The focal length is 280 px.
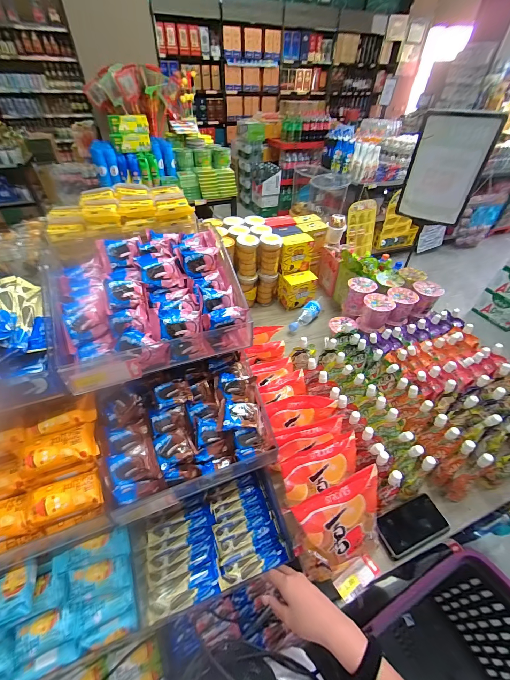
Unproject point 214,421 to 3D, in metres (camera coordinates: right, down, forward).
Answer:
(-0.075, 0.149, 0.514)

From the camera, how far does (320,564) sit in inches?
20.71

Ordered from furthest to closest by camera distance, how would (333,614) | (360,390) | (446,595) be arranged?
(446,595)
(360,390)
(333,614)

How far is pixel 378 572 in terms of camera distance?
544mm

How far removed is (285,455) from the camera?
584mm

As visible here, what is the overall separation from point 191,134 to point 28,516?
2.517m

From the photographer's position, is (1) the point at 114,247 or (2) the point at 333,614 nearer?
(2) the point at 333,614

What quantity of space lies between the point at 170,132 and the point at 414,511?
2688 mm

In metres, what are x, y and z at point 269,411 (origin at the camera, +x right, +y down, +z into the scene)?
(0.029, 0.148, 0.583)

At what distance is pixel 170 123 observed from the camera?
2.153m

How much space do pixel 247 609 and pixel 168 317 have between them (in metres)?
0.732

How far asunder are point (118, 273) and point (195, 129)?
7.228 ft

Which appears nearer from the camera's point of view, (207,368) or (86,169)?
(207,368)

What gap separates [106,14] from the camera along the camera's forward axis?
1815 mm

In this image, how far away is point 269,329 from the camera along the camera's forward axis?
2.631 ft

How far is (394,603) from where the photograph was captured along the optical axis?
1.071m

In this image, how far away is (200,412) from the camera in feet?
1.693

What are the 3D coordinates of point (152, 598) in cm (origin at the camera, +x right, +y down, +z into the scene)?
(-20.3, 51.3, 55.6)

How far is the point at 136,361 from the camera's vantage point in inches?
17.01

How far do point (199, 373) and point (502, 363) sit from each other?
787mm

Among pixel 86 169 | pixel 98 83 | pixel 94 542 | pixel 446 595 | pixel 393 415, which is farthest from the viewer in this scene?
pixel 86 169

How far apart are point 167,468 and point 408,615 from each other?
122.2cm
